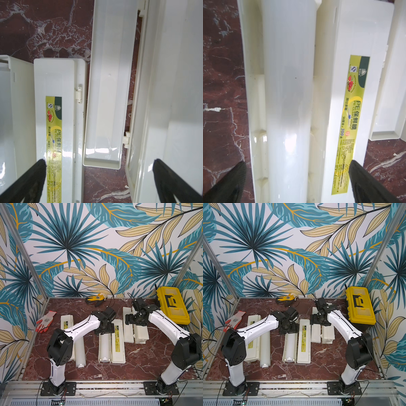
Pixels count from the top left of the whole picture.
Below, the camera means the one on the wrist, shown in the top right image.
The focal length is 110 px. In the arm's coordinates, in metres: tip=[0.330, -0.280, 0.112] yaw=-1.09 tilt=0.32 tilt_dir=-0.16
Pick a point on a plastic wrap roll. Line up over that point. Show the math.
Plastic wrap roll: pixel (289, 87)
Going straight down, the gripper lands at: (291, 142)
Offset right in the picture: about 0.000 m
Offset up in the picture: about 0.058 m
Picture right, in the arm's axes = (cos(yaw), sin(yaw)) = (cos(-1.09), sin(-1.09)) = (0.462, -0.887)
Picture up, in the arm's axes = (-sin(yaw), cos(yaw)) = (0.887, 0.462)
Move = offset right * picture right + offset up * picture up = 0.000 * (0.462, -0.887) + 0.058 * (0.887, 0.462) = (0.051, 0.027) m
Target = tip + move = (0.330, -0.280) + (0.051, 0.027) = (0.381, -0.253) m
Length of the move = sqrt(0.051^2 + 0.027^2) = 0.058 m
Already lined up (within 0.02 m)? 0.058 >= 0.02, so no
